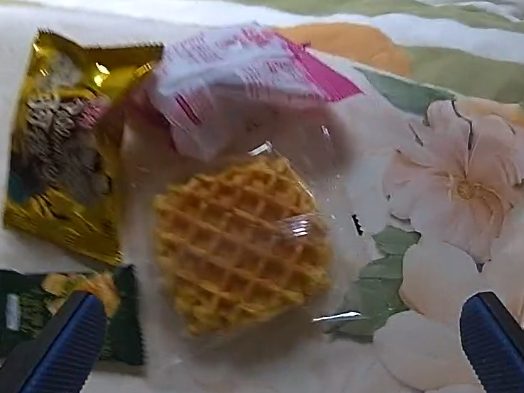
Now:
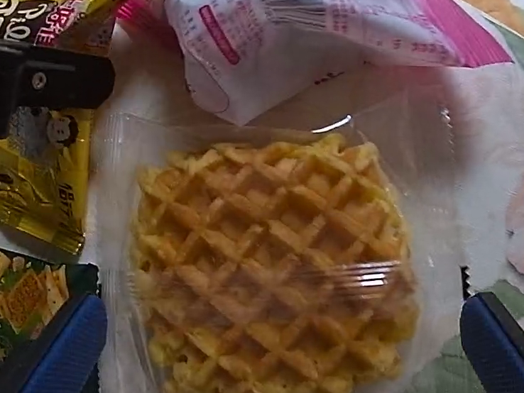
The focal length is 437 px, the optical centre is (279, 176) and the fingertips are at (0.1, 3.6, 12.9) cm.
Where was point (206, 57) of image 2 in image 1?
[183, 124]
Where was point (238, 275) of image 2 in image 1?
[222, 242]
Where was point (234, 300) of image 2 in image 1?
[222, 257]
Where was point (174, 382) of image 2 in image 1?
[195, 320]
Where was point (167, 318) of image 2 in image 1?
[185, 278]
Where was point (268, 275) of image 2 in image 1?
[239, 239]
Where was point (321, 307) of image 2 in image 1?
[272, 250]
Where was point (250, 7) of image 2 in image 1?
[204, 92]
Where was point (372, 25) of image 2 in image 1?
[273, 90]
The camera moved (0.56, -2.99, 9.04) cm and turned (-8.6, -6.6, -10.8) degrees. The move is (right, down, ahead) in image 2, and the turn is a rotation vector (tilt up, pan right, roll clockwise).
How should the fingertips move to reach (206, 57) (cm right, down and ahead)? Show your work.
Same point in image 1: (183, 124)
Lens distortion: small
With the camera's turn undone = (183, 124) rotated by (8.6, 6.6, 10.8) degrees = (250, 45)
Shift in x = 250 − 206 = 44 px
Pixels from centre = 250 − 279 = -29 px
Depth = (focal length × move right − pixels from centre × move ahead) / shift = (437 × 0.56 − (-29) × 9.04) / 44 = (244.72 − (-262.16)) / 44 = 506.88 / 44 = 11.5 cm
Right of the camera ≈ -2.0 cm
Down from the camera ≈ -3.3 cm
From the fingertips = (right, down, depth) − fingertips = (-2.0, -3.3, 11.5) − (0.1, 3.6, 12.9) = (-2.1, -6.9, -1.4) cm
Would the fingertips close on that exact spot? no
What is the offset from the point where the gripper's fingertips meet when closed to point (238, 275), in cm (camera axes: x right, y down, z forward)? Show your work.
Same point in image 1: (222, 242)
Lens distortion: small
With the camera's turn undone = (222, 242) rotated by (8.6, 6.6, 10.8) degrees = (268, 169)
Shift in y = 169 − 275 = -106 px
Pixels from centre = 169 − 176 = -7 px
Depth = (focal length × move down − pixels from centre × move ahead) / shift = (437 × (-2.99) − (-7) × 9.04) / (-106) = (-1306.63 − (-63.28)) / (-106) = -1243.35 / (-106) = 11.7 cm
Right of the camera = (x − centre x) × depth / focal length = (238 − 279) × 11.7 / 437 = -1.1 cm
Down from the camera = (y − centre y) × depth / focal length = (275 − 176) × 11.7 / 437 = 2.7 cm
From the fingertips = (right, down, depth) − fingertips = (-1.1, 2.7, 11.7) − (0.1, 3.6, 12.9) = (-1.2, -0.9, -1.2) cm
Would the fingertips close on that exact spot? maybe
